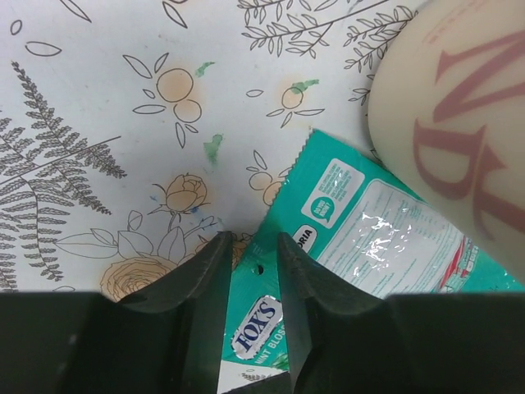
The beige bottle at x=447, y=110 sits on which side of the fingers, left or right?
right
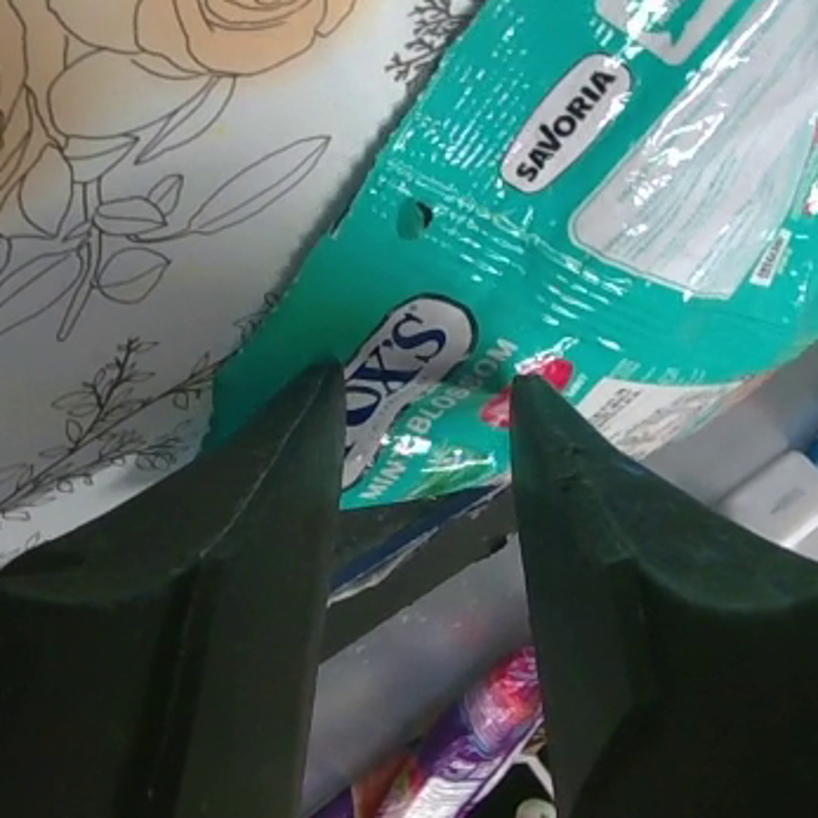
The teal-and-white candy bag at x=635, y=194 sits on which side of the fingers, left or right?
right
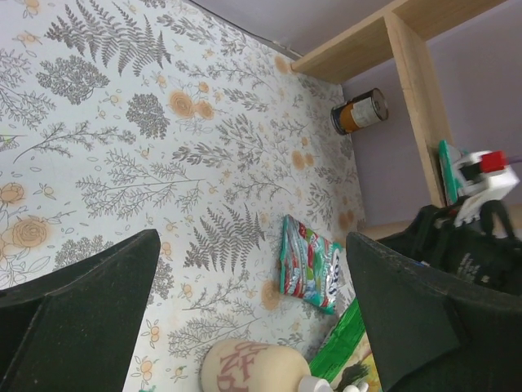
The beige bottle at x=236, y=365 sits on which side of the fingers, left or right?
left
